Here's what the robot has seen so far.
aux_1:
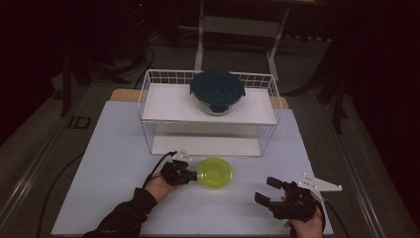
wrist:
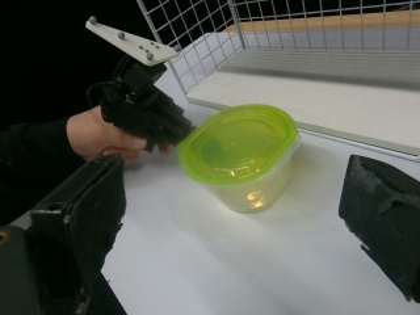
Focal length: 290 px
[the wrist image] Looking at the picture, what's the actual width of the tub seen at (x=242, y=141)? ~10.1 centimeters.
